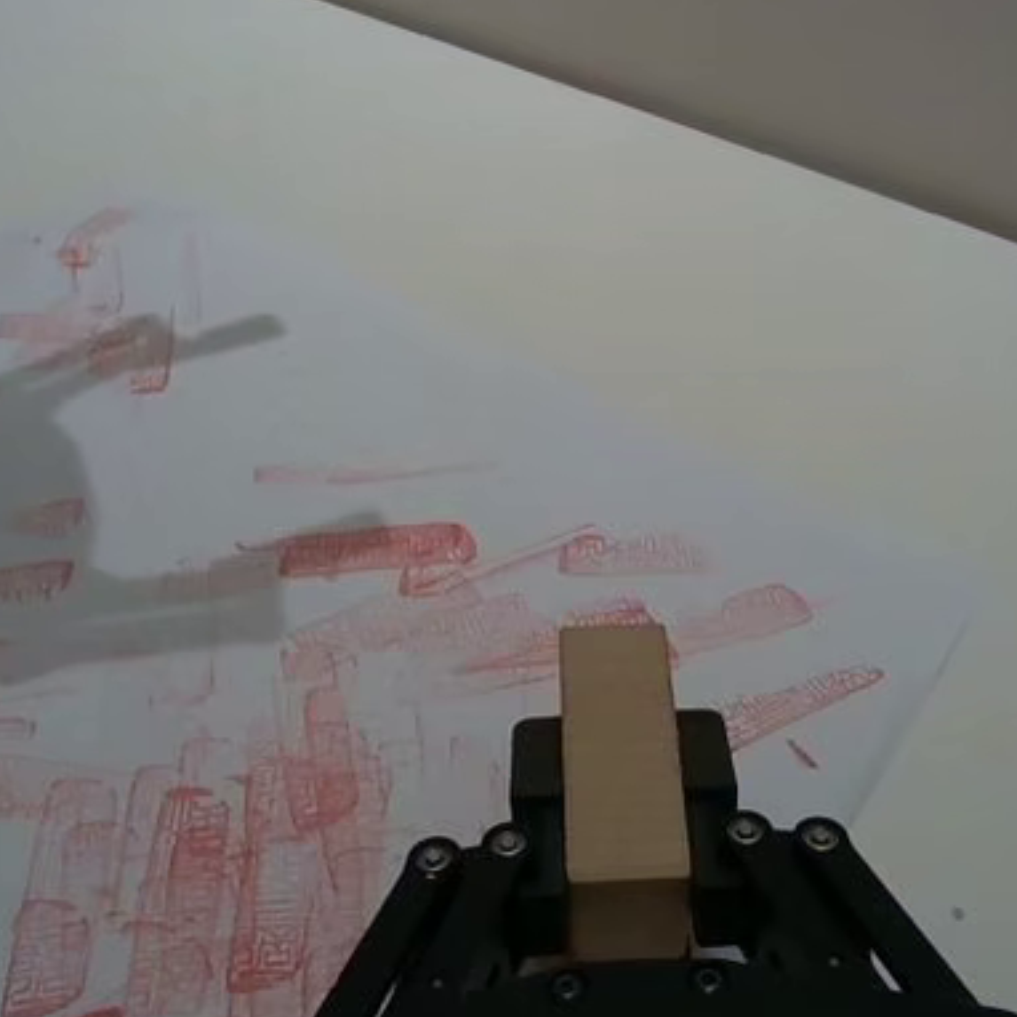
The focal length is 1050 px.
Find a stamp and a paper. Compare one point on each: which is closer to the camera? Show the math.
Stamp: pixel (618, 781), depth ≈ 14.9 cm
Paper: pixel (118, 720), depth ≈ 19.4 cm
Depths: 14.9 < 19.4
Closer to the camera: stamp
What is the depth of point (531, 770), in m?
0.15
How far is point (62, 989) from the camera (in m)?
0.16
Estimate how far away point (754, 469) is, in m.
0.25
